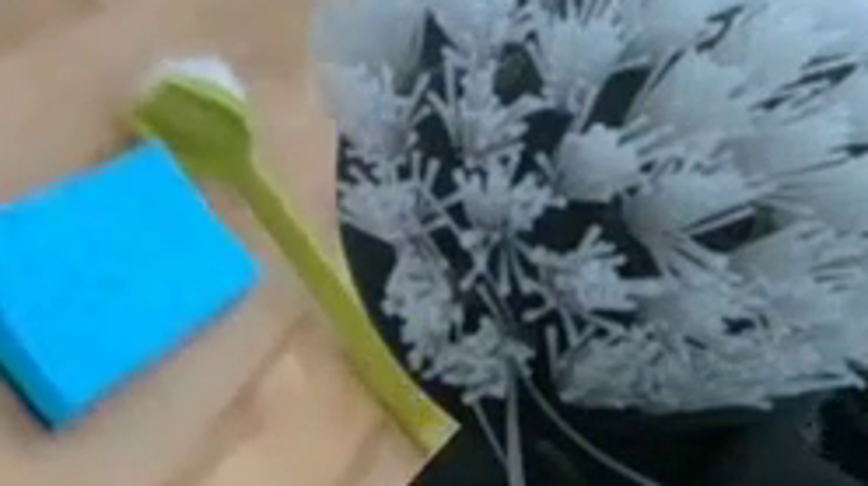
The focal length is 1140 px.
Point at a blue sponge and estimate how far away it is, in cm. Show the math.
Location: (92, 270)
Endpoints: (36, 196), (158, 359)
Size in pixels = √((158 - 36)² + (359 - 196)²) = 204 px
Actual size ≈ 6.3 cm
Distance = focal length · actual size / size in pixels = 1140 · 6.3 / 204 = 35.2 cm
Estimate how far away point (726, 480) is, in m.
0.083
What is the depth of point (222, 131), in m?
0.412
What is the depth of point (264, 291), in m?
0.432
